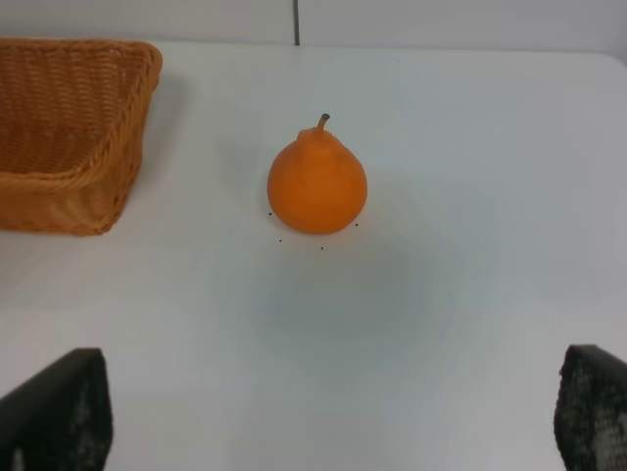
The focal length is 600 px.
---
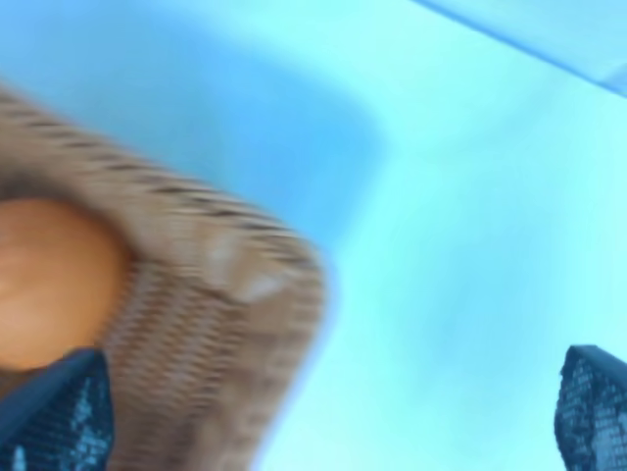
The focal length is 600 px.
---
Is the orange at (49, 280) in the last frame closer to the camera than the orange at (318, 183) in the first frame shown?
yes
